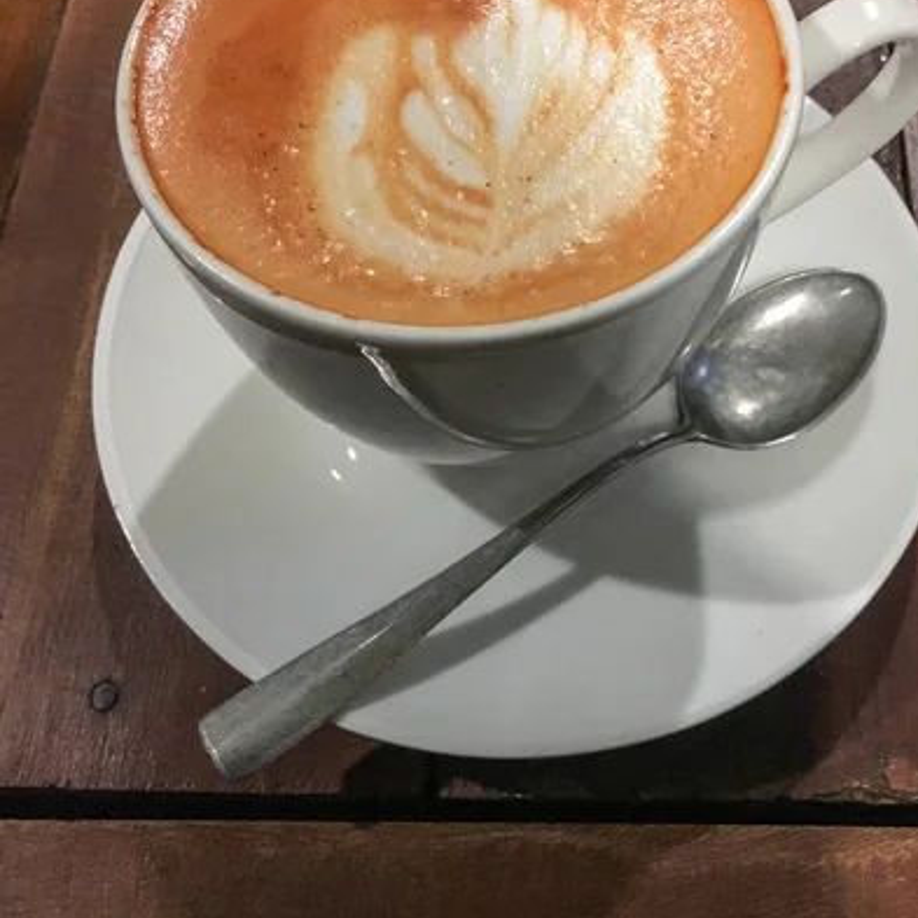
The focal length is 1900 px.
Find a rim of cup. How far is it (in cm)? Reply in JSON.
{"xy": [482, 330], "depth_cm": 27.8}
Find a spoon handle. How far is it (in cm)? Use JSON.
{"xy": [381, 636], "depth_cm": 30.6}
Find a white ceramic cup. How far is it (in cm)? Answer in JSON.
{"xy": [587, 337], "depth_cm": 28.6}
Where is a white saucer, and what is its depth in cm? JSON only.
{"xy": [571, 599], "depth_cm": 32.2}
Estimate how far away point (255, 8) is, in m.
0.31
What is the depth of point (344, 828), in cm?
32.0
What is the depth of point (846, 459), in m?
0.33
